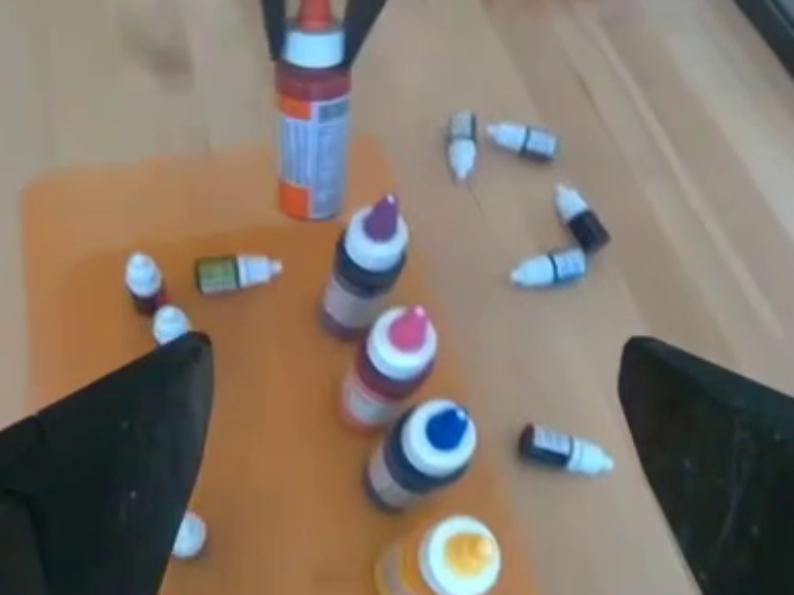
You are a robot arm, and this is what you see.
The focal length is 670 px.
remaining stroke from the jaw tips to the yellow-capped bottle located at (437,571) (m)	0.09
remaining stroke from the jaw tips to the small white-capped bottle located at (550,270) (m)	0.28
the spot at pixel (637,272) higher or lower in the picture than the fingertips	higher
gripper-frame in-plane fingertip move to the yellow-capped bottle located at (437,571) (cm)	right: 2, down: 13
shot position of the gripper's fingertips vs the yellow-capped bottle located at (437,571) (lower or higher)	higher
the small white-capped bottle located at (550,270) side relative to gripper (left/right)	right
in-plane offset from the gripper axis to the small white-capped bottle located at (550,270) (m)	right: 0.11, down: 0.09
